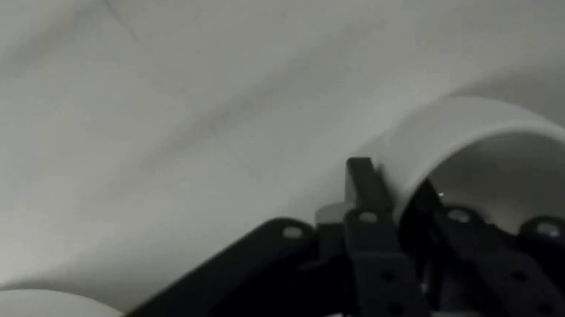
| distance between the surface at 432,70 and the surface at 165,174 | 11 centimeters |
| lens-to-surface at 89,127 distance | 19 centimeters |
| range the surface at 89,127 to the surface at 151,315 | 11 centimeters |
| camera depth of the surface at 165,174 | 21 centimeters |
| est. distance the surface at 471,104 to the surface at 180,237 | 13 centimeters |
